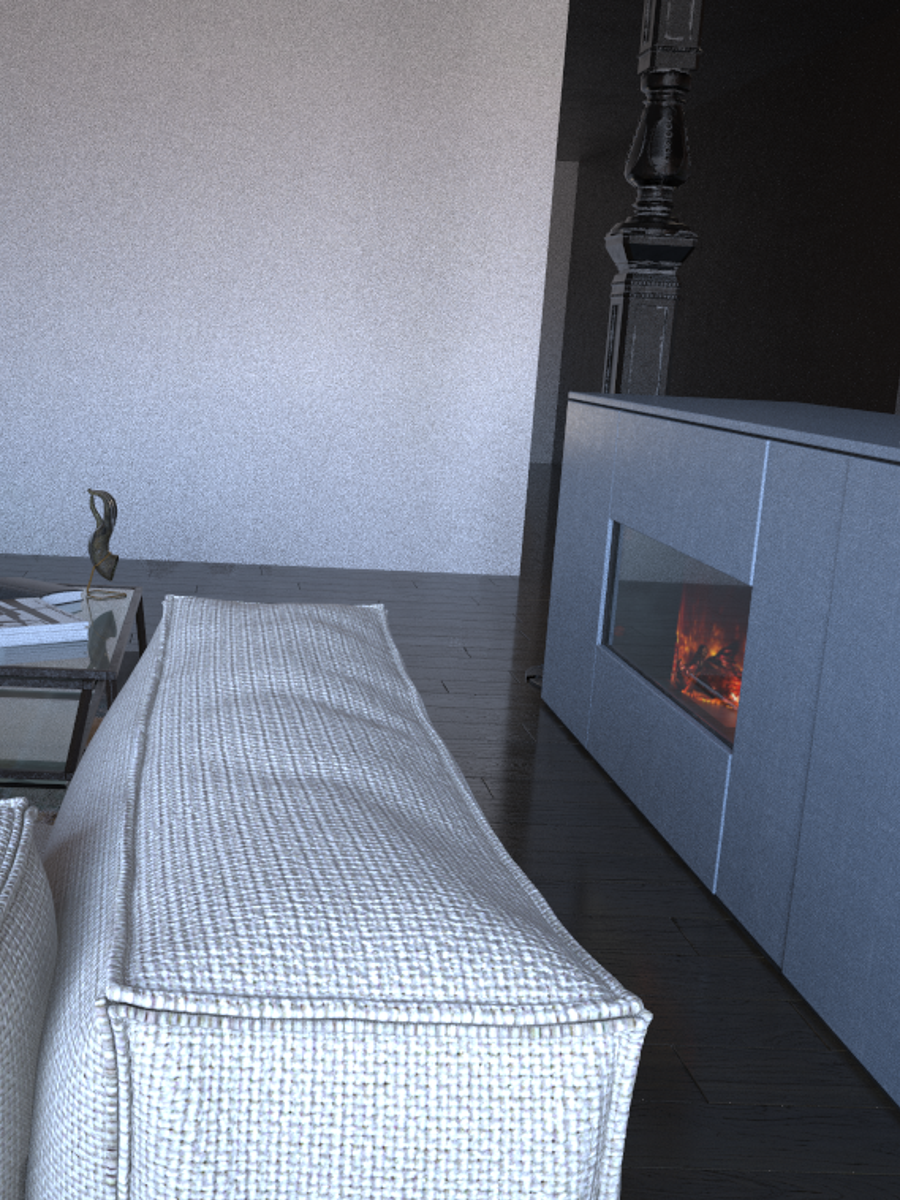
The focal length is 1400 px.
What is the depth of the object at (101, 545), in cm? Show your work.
Edge pixels: (90, 489), (89, 601)
Actual size ≈ 23.0 cm
Size in pixels = √((90 - 89)² + (601 - 489)²) = 112 px
Depth = focal length × actual size / size in pixels = 1400 × 23.0 / 112 = 287.5 cm
